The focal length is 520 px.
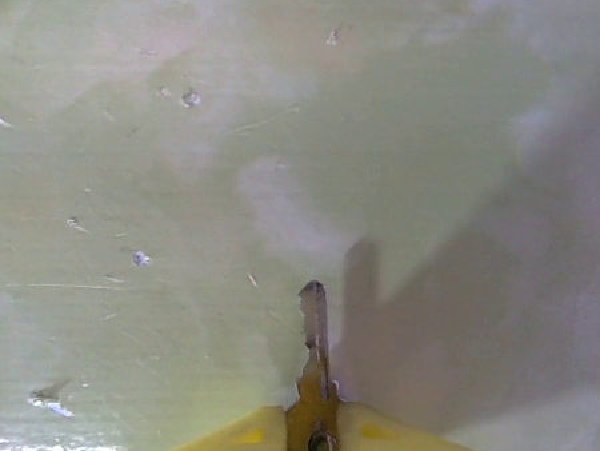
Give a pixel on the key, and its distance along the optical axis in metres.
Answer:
[314,338], 0.096 metres

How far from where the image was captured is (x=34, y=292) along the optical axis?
0.098 metres

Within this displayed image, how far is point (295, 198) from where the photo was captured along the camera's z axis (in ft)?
0.321

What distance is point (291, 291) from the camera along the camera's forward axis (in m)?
0.097

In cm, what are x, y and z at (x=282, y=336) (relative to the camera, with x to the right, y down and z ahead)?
(-0.3, 2.1, 9.7)

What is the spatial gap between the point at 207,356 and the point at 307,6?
6.9 centimetres

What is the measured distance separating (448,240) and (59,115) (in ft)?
0.256

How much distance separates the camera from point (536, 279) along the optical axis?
96mm

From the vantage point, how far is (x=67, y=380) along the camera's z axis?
9.7 centimetres

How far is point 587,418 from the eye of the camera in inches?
3.70

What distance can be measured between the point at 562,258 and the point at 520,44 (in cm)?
4.1

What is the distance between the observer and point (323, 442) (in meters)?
0.093

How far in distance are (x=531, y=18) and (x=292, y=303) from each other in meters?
0.070

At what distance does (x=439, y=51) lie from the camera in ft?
0.322

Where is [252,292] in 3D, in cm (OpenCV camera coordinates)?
(-0.9, 1.3, 9.7)
